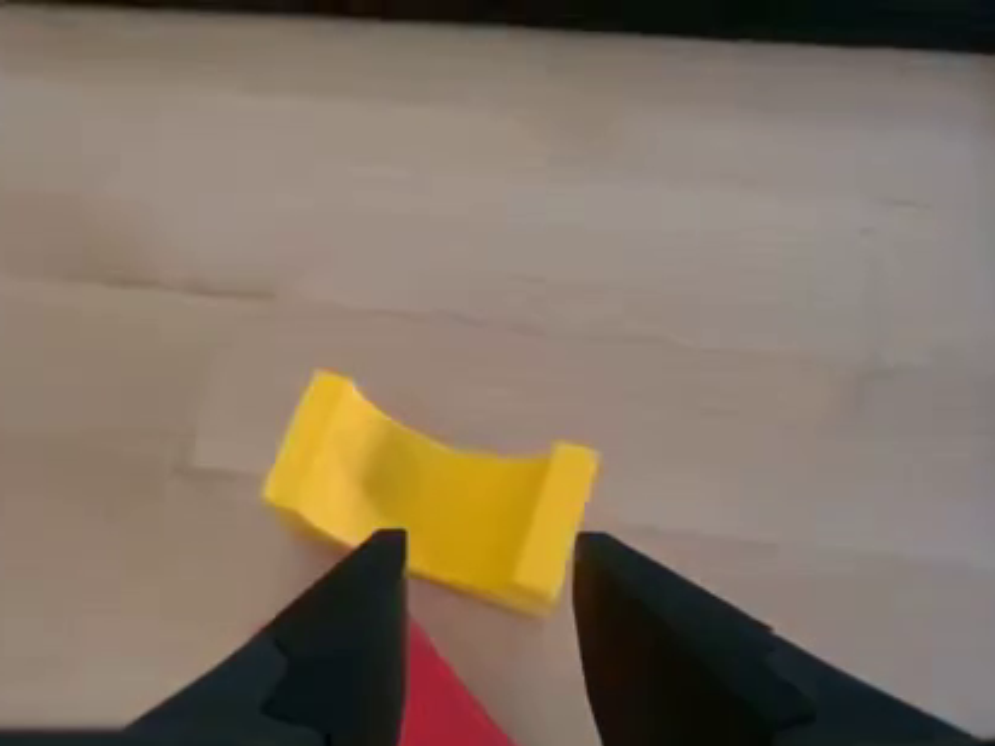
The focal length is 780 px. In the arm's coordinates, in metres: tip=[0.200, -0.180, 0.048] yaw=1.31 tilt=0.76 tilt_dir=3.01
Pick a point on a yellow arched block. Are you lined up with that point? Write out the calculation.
Yellow arched block: pixel (431, 505)
Spot straight below the gripper: (512, 625)
Offset right in the picture ≈ -0.017 m
Offset up in the picture ≈ 0.024 m
Picture right, in the arm's axes = (cos(yaw), sin(yaw)) = (cos(1.31), sin(1.31)) = (0.258, 0.966)
Picture up, in the arm's axes = (-sin(yaw), cos(yaw)) = (-0.966, 0.258)
Move = offset right × picture right + offset up × picture up = -0.017 × (0.258, 0.966) + 0.024 × (-0.966, 0.258) = (-0.028, -0.010) m
Goal = tip + move = (0.200, -0.180) + (-0.028, -0.010) = (0.172, -0.190) m
Distance to move = √((-0.028)² + (-0.010)²) = 0.030 m
Lined up (within 0.02 m)? 0.030 ≥ 0.02, so no
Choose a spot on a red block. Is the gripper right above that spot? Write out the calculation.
Red block: pixel (455, 739)
Spot straight below the gripper: (512, 625)
Offset right in the picture ≈ -0.012 m
Offset up in the picture ≈ -0.023 m
Picture right, in the arm's axes = (cos(yaw), sin(yaw)) = (cos(1.31), sin(1.31)) = (0.258, 0.966)
Picture up, in the arm's axes = (-sin(yaw), cos(yaw)) = (-0.966, 0.258)
Move = offset right × picture right + offset up × picture up = -0.012 × (0.258, 0.966) + (-0.023) × (-0.966, 0.258) = (0.019, -0.018) m
Goal = tip + move = (0.200, -0.180) + (0.019, -0.018) = (0.219, -0.198) m
Distance to move = √(0.019² + (-0.018)²) = 0.026 m
Lined up (within 0.02 m)? 0.026 ≥ 0.02, so no
